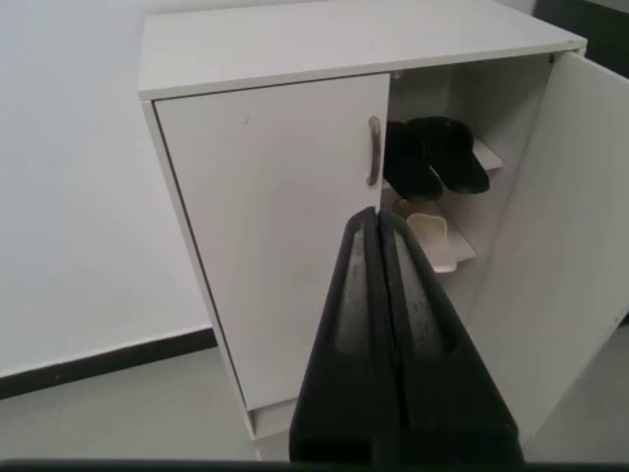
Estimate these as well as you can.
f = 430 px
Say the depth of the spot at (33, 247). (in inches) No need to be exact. 31
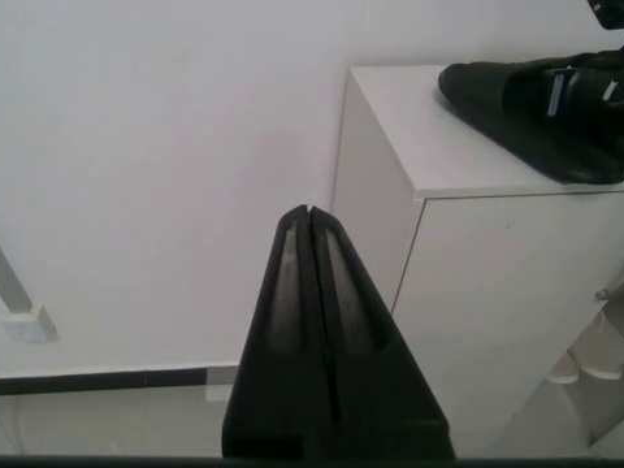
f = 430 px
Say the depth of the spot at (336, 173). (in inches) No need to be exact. 25
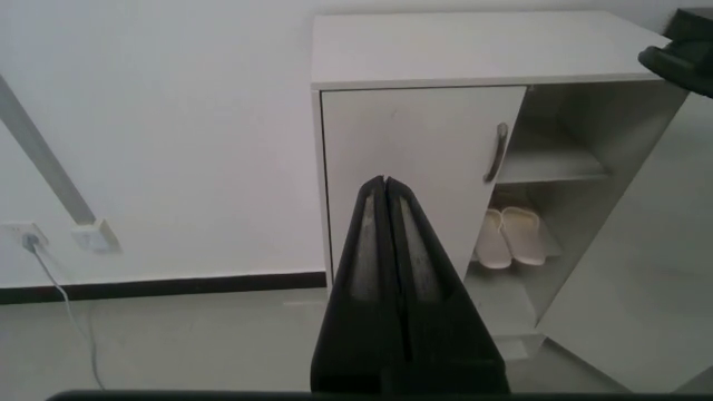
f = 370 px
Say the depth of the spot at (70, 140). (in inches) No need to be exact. 28
